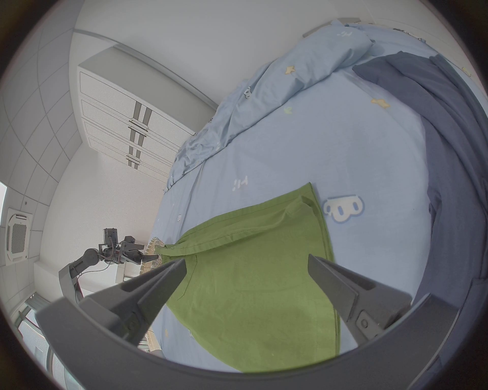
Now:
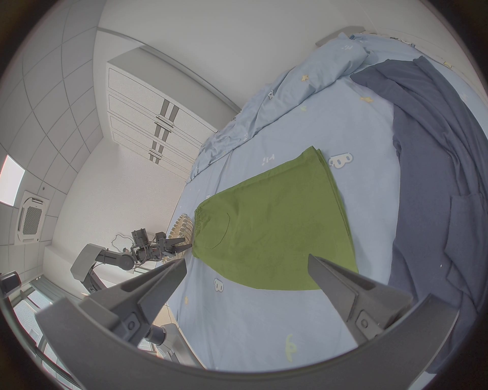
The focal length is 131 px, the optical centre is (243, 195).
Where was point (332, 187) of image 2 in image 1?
[326, 259]
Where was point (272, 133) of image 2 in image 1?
[248, 144]
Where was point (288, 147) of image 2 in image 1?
[266, 168]
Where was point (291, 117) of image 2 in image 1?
[271, 122]
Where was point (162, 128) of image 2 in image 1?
[136, 132]
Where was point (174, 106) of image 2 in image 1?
[147, 108]
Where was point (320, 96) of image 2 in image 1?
[310, 94]
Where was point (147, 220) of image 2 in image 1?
[131, 228]
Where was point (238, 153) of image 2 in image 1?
[210, 166]
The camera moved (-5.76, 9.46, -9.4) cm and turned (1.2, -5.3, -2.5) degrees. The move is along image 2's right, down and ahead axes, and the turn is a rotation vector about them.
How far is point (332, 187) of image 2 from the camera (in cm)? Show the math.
Same point in image 1: (326, 259)
Lens distortion: too large to triangulate
Depth by eye ≈ 20.9 cm
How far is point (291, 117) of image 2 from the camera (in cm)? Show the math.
Same point in image 1: (271, 122)
Lens distortion: too large to triangulate
Depth by eye ≈ 42.5 cm
